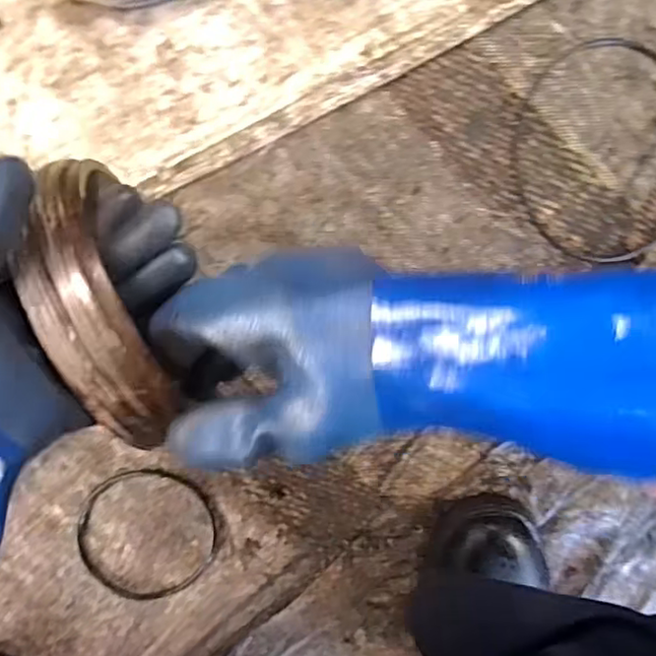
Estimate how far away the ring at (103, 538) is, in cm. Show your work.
Edges: (76, 533), (222, 533)
True size ≈ 12.0 cm
Size in pixels = 222 − 76 = 146 px
Focal length ≈ 640 px
Depth = focal length × true size / size in pixels = 640 × 12.0 / 146 = 52.6 cm
